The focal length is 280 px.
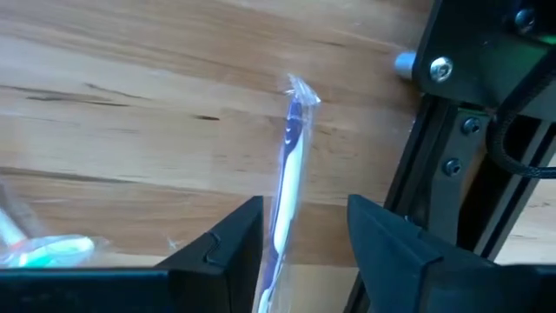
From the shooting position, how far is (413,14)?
126 mm

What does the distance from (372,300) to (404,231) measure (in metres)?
0.03

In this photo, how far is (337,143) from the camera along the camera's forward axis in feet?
0.47

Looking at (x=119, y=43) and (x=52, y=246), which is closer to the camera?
(x=119, y=43)

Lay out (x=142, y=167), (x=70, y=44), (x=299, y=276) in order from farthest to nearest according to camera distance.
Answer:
(x=299, y=276), (x=142, y=167), (x=70, y=44)

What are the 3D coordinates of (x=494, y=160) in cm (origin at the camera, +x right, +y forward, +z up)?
(9.2, 12.2, -0.2)

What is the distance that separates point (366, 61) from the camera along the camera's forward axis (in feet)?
0.43

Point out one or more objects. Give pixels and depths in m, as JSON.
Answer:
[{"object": "black frame rail", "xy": [452, 130], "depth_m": 0.117}, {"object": "wrapped white-and-blue plastic toothbrush", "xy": [287, 182], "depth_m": 0.145}]

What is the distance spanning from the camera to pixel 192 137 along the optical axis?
132 millimetres

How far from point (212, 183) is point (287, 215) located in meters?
0.04

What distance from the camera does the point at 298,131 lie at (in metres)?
0.14

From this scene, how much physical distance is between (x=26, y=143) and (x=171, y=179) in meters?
0.06

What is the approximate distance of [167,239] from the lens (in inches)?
5.86

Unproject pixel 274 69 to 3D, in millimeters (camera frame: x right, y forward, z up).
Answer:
(-4, 126, 39)

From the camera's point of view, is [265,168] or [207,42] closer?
[207,42]

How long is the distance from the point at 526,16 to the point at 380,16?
5.4cm

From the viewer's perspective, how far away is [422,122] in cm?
13.5

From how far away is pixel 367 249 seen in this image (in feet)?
0.28
